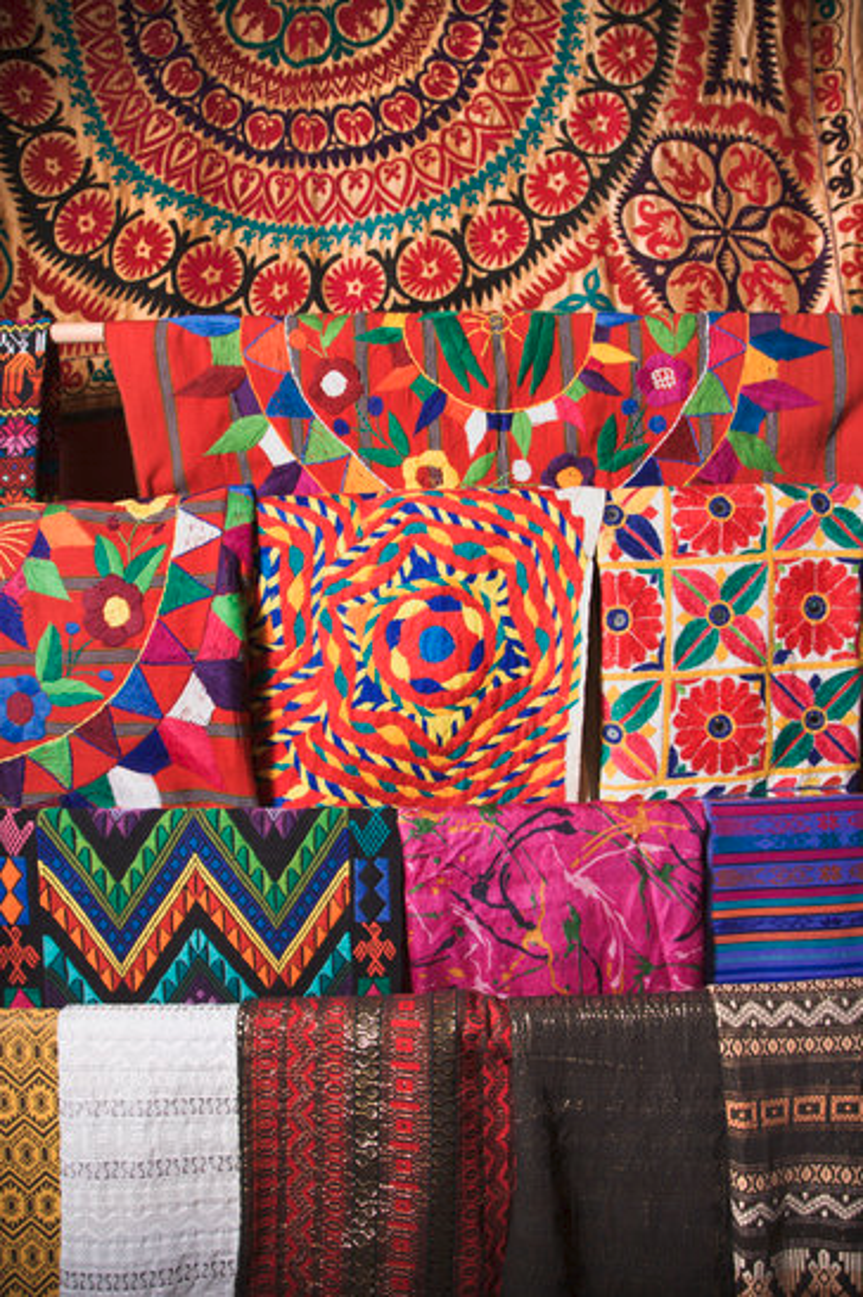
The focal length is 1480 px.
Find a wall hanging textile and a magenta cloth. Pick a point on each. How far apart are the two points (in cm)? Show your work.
Wall hanging textile: pixel (214, 904), depth ~ 176.8 cm
Magenta cloth: pixel (555, 897), depth ~ 177.0 cm
Offset across the image ~ 40.9 cm
Depth offset = 177.0 - 176.8 = 0.2 cm
Distance = sqrt(offset across the image**2 + depth offset**2) = sqrt(40.9**2 + 0.2**2) = 40.9 cm
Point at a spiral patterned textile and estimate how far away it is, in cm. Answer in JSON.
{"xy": [423, 646], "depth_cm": 178.8}
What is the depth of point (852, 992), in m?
1.69
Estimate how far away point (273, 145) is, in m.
2.07
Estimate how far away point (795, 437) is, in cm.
189.3
